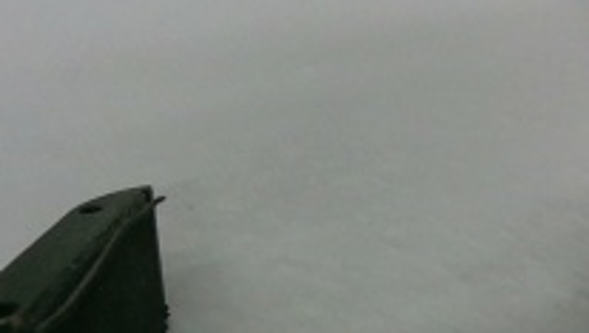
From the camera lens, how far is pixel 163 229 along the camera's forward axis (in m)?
0.111

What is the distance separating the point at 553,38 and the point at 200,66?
74 mm

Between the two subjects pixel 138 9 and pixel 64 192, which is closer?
pixel 64 192

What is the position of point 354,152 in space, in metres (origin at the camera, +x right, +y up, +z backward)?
(0.011, 0.003, -0.116)

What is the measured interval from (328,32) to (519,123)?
0.044m

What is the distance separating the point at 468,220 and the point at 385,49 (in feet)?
0.135

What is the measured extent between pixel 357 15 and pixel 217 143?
0.137 ft

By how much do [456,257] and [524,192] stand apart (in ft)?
0.061

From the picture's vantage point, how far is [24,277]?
0.069m

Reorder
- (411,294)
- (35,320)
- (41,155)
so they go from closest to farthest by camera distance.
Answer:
(35,320) < (411,294) < (41,155)

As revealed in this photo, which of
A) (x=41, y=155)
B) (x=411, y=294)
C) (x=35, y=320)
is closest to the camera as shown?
(x=35, y=320)

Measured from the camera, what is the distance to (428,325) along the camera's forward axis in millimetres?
98

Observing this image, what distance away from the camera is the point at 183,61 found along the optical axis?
0.426 feet

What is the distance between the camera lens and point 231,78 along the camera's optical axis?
12.7cm

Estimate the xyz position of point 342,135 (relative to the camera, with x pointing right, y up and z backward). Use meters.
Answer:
(0.009, 0.006, -0.118)

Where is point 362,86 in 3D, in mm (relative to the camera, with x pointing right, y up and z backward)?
(14, 16, -123)

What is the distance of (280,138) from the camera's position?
0.119 m

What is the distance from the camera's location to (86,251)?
0.074 metres

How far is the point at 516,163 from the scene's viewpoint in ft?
0.366

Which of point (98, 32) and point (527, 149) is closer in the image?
point (527, 149)

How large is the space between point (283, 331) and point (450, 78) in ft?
0.197

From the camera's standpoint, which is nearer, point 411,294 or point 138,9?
point 411,294

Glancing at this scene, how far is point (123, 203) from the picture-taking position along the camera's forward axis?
0.085 m
